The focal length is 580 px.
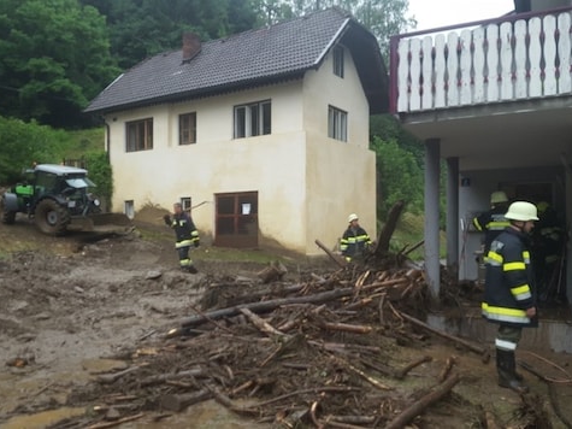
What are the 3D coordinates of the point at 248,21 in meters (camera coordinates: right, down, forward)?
(-3.24, -16.67, 49.58)

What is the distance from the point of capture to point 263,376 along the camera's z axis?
20.4 feet

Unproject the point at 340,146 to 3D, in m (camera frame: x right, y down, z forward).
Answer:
(1.97, -2.49, 21.20)

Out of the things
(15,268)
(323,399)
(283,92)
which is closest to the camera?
(323,399)

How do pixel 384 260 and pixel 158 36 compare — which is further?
pixel 158 36

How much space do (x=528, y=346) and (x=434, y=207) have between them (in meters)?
2.48

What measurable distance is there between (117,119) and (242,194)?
24.0 ft

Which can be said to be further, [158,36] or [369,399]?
[158,36]

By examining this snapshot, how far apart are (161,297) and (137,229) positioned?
10324 mm

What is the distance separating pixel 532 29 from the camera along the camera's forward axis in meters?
7.87

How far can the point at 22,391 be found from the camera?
257 inches

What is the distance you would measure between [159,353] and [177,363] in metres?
0.72

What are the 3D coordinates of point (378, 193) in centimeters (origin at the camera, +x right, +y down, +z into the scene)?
(514, -117, 3246)

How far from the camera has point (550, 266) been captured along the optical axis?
1004 cm

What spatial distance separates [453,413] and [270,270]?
508cm

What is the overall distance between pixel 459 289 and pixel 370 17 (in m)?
47.1

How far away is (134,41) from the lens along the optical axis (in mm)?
43476

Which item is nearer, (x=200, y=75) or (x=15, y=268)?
(x=15, y=268)

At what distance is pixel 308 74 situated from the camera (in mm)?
19330

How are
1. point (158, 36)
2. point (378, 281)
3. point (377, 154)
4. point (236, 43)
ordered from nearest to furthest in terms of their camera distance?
point (378, 281) < point (236, 43) < point (377, 154) < point (158, 36)

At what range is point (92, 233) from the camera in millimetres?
18221

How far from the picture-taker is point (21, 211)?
18647 millimetres

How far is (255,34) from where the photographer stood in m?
22.8
